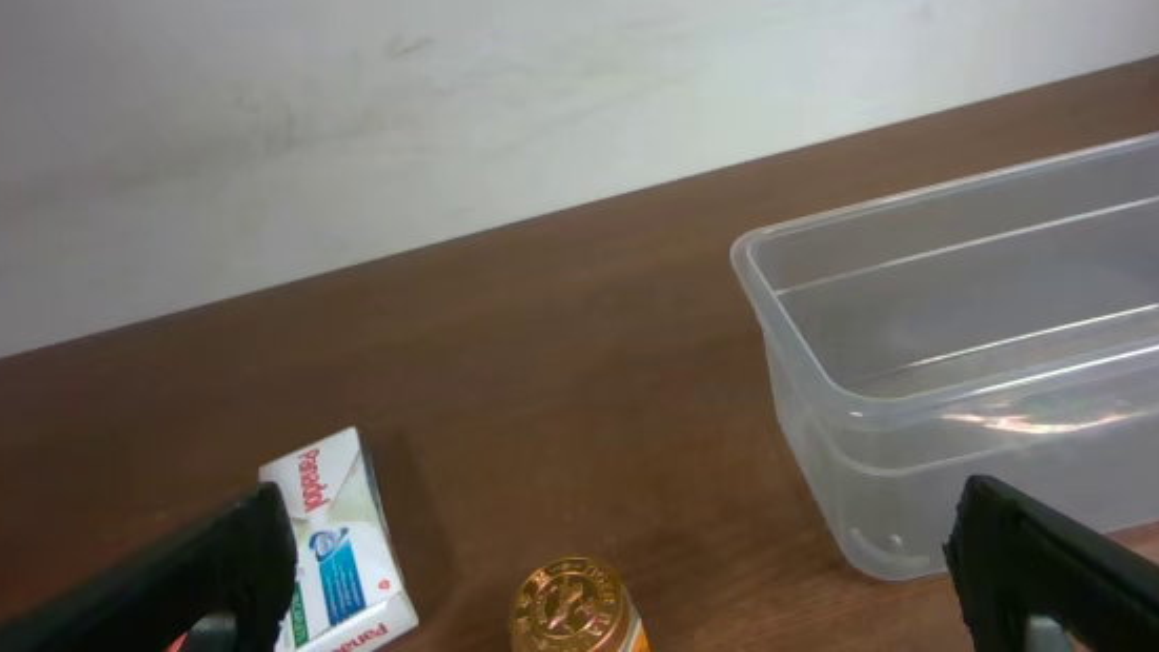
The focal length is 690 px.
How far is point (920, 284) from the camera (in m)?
0.329
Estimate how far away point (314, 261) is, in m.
0.616
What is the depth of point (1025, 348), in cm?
35.1
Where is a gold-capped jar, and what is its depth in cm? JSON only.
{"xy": [573, 613], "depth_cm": 21.8}
